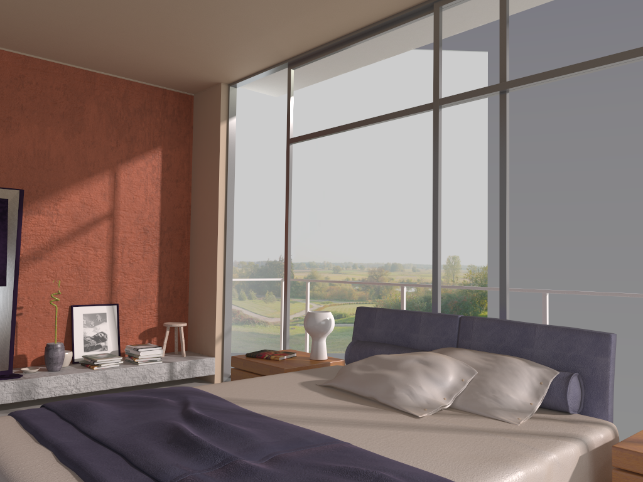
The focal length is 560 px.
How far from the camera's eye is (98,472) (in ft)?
5.63

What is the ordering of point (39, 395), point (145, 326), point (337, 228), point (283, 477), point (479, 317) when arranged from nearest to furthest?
1. point (283, 477)
2. point (479, 317)
3. point (39, 395)
4. point (145, 326)
5. point (337, 228)

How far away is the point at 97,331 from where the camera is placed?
5.47 meters

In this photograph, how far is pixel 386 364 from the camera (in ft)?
9.52

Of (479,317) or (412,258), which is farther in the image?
(412,258)

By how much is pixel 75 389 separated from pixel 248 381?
2414 millimetres

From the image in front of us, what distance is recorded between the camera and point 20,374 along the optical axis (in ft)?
15.3

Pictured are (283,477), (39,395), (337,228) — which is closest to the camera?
(283,477)

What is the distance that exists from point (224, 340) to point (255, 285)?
16916mm

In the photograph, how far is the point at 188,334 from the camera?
620 cm

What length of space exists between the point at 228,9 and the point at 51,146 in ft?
7.58

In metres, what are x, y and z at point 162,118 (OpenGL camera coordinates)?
(-1.73, 1.34, -6.06)

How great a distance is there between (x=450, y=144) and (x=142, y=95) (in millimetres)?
18990

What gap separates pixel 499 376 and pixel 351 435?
87 centimetres

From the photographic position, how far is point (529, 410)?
2488 millimetres

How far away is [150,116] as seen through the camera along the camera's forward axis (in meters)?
5.96

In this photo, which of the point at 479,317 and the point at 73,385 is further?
the point at 73,385

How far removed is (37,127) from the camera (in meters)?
5.21

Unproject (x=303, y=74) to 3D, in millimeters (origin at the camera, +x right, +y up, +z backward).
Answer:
(-180, 1680, -5610)

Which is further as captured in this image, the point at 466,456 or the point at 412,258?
the point at 412,258

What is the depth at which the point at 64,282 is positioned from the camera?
5.34 m

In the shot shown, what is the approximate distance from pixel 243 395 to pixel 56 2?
3261mm

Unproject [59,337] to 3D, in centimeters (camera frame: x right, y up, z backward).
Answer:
(-249, -92, -529)
